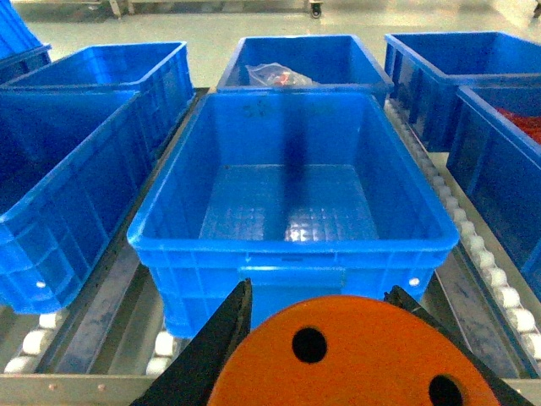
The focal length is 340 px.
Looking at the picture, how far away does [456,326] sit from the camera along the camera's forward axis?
0.38m

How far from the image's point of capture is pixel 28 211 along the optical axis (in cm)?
38.3

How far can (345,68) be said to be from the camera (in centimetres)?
104.5

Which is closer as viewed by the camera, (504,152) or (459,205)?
(504,152)

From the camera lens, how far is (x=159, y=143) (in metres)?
0.81

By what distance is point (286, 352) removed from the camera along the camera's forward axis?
63 mm

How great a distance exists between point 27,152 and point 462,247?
92.3 centimetres

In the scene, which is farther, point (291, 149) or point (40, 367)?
point (291, 149)

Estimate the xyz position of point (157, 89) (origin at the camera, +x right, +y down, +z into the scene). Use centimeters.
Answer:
(-28.6, -29.0, 80.8)

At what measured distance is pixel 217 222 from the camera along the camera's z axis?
601mm

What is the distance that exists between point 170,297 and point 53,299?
0.19m

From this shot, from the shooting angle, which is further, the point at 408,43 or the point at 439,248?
the point at 408,43

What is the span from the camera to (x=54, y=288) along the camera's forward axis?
17.33 inches

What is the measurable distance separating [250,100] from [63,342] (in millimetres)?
497

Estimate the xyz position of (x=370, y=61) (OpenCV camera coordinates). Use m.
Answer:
(0.224, -0.355, 0.803)

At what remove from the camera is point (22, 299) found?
43.9 centimetres

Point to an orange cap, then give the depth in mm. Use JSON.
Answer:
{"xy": [355, 359], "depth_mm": 60}

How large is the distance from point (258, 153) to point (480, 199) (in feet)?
1.43
